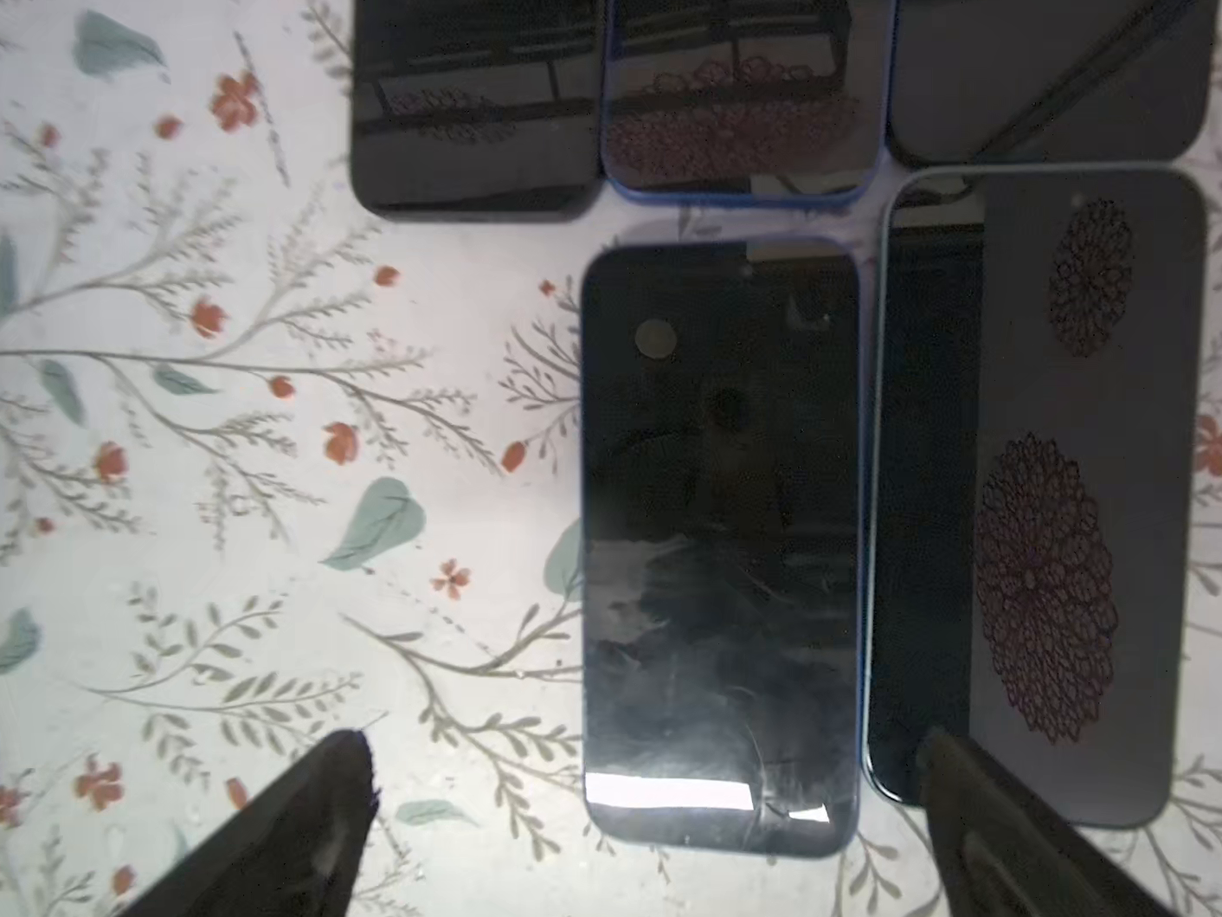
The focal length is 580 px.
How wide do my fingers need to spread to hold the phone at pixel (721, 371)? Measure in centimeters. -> ~7.2cm
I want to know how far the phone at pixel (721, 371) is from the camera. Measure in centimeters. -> ~15.0cm
